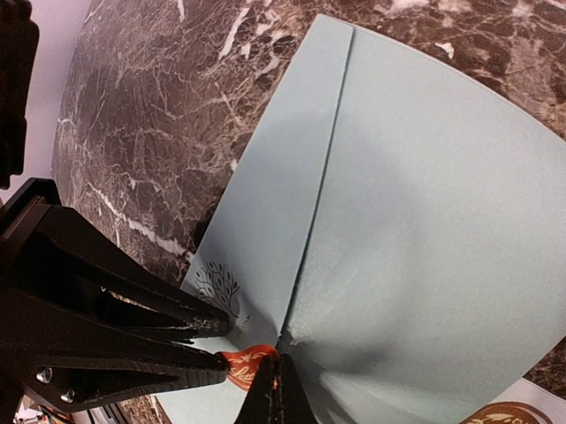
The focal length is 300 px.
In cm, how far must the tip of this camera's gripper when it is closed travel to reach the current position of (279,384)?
2.1

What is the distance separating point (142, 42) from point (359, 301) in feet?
0.67

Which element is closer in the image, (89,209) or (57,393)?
(57,393)

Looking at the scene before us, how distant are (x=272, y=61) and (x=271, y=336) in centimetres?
9.7

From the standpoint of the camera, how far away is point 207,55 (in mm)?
124

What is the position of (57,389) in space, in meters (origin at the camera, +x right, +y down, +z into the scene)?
(-0.081, 0.066, 0.079)

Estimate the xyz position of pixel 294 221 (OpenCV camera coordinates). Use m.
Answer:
(0.006, 0.003, 0.093)

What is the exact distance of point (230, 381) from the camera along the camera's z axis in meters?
0.11

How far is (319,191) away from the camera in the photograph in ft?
0.29

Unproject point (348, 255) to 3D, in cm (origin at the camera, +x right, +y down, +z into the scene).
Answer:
(2.0, 1.2, 8.1)

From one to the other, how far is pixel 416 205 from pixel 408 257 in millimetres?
13

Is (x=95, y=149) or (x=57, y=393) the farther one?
(x=95, y=149)

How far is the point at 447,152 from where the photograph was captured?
0.06 metres

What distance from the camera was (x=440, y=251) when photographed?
65 mm

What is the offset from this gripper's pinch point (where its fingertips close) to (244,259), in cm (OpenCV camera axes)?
(-1.1, -3.5, 1.3)

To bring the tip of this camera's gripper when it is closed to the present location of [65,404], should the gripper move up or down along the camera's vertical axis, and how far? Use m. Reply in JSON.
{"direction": "down", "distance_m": 0.021}

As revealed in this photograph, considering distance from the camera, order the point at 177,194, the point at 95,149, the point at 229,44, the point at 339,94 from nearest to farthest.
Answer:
the point at 339,94
the point at 229,44
the point at 177,194
the point at 95,149

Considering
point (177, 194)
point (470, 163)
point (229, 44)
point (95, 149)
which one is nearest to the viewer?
point (470, 163)

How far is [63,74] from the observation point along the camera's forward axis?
367 mm

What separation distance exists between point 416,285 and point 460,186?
2.7cm

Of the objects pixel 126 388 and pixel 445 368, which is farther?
pixel 126 388

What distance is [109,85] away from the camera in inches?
8.40

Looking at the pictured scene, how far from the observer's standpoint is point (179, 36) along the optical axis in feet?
0.46

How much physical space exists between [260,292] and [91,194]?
0.21 m

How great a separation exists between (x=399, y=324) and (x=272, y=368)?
0.04 metres

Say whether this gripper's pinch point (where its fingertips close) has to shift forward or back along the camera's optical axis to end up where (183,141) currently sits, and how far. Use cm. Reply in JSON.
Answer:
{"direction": "forward", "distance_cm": 4.1}

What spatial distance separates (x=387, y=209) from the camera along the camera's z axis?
7.4 centimetres
